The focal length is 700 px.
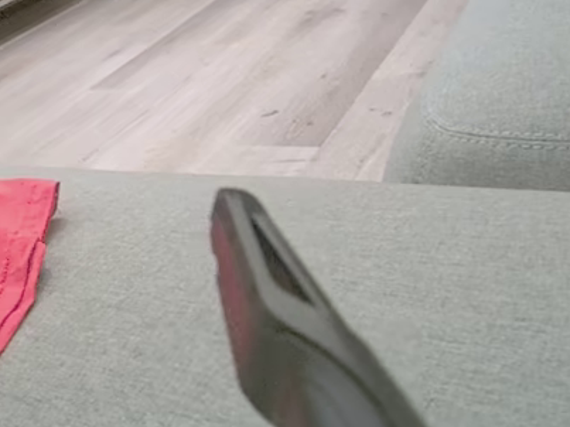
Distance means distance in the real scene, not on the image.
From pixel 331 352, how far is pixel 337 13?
1.972 m

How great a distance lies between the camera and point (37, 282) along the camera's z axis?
338 mm

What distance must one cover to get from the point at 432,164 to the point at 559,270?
0.243 m

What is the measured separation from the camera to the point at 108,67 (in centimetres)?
194.3

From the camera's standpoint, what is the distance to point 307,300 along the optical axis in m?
0.093

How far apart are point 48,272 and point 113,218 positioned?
0.064 m

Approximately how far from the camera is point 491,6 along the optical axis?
71.1 cm

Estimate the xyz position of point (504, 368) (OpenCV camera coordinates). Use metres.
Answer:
(0.067, 0.049, 0.259)

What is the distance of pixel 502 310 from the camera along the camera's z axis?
0.286 meters

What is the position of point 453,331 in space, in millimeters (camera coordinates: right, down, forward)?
(55, 41, 277)

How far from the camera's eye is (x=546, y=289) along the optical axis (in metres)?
0.298

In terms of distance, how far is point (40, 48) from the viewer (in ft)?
7.421

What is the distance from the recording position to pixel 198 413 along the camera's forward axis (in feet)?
0.820

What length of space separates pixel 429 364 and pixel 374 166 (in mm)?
947

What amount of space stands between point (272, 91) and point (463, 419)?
1.366 metres

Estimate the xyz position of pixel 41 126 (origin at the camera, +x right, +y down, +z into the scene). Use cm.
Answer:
(-57.2, -20.7, 161.4)

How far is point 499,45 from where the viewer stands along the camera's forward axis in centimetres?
60.8

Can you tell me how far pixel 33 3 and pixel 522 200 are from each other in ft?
9.906
